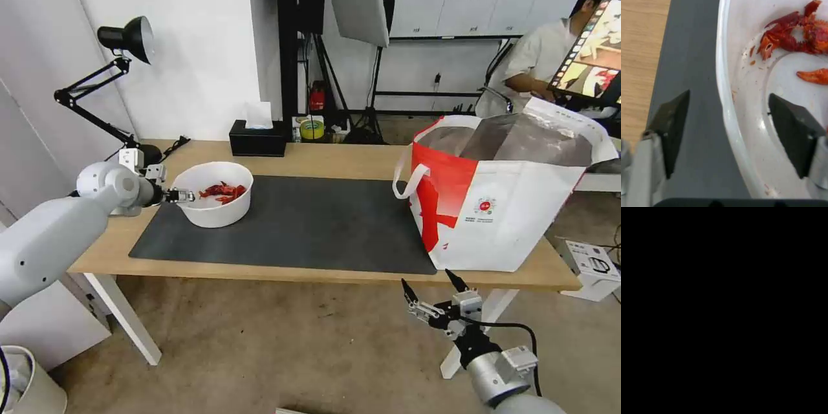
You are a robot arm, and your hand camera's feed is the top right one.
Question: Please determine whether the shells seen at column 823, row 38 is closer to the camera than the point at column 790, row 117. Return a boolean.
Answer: false

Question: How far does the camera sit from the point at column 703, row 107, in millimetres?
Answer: ~167 millimetres

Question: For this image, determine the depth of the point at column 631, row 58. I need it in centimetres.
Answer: ~17.5 centimetres

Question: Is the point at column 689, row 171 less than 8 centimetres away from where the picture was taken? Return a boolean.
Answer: false

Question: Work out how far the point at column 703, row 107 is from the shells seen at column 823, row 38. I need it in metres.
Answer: ~0.154 metres

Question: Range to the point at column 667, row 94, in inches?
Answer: ~6.5 inches

